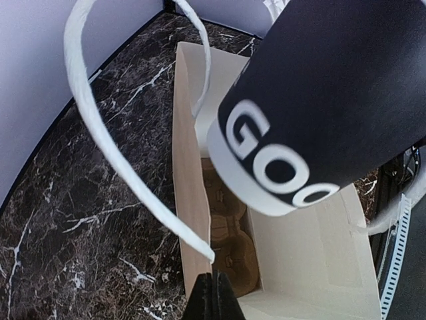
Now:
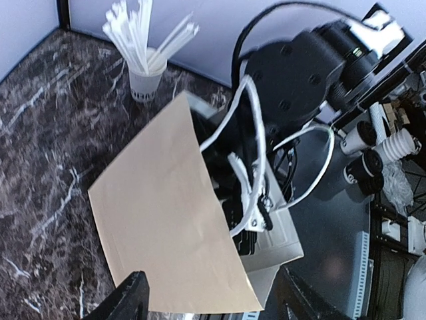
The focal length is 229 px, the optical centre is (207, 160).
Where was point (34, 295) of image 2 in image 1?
[158, 303]
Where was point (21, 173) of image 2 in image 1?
[147, 160]
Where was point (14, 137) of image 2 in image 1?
[134, 118]
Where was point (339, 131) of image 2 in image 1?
out of view
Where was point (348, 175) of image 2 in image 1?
out of view
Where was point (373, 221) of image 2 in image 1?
out of view
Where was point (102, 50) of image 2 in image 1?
[223, 34]
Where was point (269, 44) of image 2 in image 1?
moved
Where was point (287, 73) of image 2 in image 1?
moved
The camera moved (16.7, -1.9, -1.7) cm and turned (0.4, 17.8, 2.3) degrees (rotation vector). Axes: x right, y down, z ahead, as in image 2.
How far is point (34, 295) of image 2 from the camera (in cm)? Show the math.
Match in image 1: (158, 303)
Lens distortion: too large to triangulate
Depth by eye ≈ 29.3 cm
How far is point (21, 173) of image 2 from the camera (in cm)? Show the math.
Match in image 1: (147, 160)
Lens distortion: too large to triangulate
Depth by eye ≈ 37.6 cm
